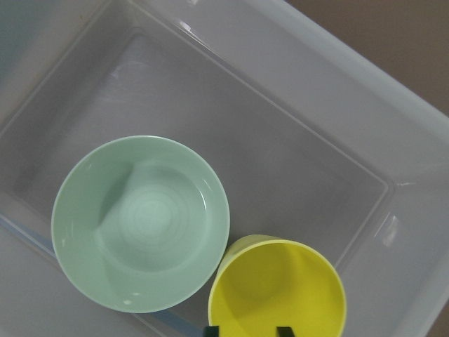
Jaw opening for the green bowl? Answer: 0.119 m
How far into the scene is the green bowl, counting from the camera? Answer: 0.267 m
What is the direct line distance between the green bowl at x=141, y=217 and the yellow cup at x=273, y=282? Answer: 0.118 m
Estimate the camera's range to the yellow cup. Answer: 0.254 m
